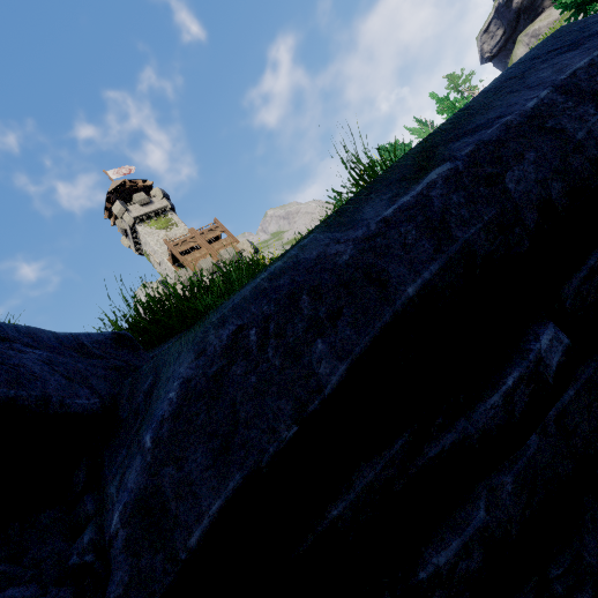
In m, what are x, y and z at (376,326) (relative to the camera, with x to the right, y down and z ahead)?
(0.34, 0.12, 1.62)

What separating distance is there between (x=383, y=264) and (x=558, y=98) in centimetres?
155

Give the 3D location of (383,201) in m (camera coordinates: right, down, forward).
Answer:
(0.46, -0.53, 2.05)

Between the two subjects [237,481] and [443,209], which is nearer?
[237,481]

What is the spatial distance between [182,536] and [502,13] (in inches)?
3719

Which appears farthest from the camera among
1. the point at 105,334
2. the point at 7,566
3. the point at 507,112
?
the point at 105,334

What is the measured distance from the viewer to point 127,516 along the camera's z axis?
1675 millimetres

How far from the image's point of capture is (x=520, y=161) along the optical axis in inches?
77.3

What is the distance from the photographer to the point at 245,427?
161 cm

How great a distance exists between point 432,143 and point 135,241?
48.5 m

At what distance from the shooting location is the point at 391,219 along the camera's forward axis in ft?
6.16

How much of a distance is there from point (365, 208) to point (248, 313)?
0.88 metres

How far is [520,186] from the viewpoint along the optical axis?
1.90 metres

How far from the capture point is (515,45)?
227 ft

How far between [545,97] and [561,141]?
429mm

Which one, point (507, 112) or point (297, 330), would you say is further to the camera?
point (507, 112)

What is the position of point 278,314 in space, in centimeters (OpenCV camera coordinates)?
(-10, 8, 176)

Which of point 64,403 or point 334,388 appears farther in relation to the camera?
point 64,403

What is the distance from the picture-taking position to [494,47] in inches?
3017

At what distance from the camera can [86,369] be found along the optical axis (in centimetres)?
248

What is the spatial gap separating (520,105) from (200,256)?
125 feet

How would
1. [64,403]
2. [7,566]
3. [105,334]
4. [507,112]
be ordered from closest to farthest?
[7,566] < [64,403] < [507,112] < [105,334]

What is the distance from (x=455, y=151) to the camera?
215 centimetres
